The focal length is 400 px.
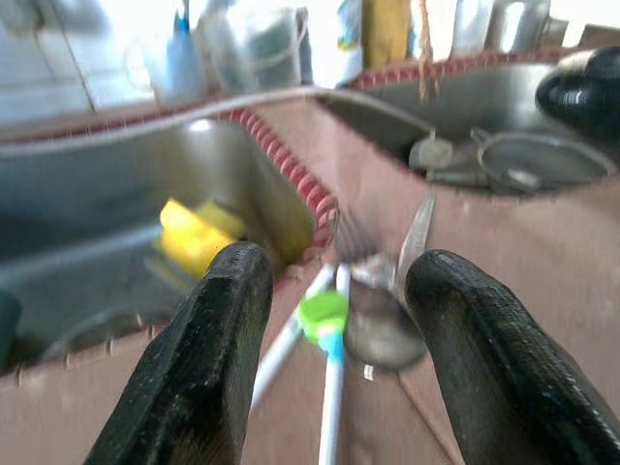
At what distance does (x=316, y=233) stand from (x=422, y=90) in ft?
1.31

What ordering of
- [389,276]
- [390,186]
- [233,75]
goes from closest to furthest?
1. [389,276]
2. [390,186]
3. [233,75]

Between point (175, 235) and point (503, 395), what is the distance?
339 millimetres

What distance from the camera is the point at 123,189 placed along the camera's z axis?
18.52 inches

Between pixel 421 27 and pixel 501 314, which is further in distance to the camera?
pixel 421 27

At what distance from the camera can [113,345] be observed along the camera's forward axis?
18.8 cm

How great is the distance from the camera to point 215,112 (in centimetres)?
45.5

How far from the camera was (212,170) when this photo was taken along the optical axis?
0.49m

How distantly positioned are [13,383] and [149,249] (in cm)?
33.0

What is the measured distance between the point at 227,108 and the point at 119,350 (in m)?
0.33

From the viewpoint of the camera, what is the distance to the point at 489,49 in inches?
24.23

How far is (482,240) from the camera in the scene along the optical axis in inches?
9.29

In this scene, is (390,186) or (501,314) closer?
(501,314)

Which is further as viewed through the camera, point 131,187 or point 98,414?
point 131,187

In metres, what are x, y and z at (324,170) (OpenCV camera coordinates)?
(0.009, -0.050, 0.323)

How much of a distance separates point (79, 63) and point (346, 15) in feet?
1.06

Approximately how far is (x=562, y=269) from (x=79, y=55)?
53.4 cm

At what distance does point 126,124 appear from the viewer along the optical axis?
44.3 centimetres

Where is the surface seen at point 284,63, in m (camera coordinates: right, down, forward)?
(-0.033, -0.192, 0.445)

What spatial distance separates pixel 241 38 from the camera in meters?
0.42

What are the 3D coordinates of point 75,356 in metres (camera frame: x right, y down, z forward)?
(-0.113, 0.060, 0.184)

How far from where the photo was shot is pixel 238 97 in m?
0.45

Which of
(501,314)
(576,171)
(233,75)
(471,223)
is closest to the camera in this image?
(501,314)
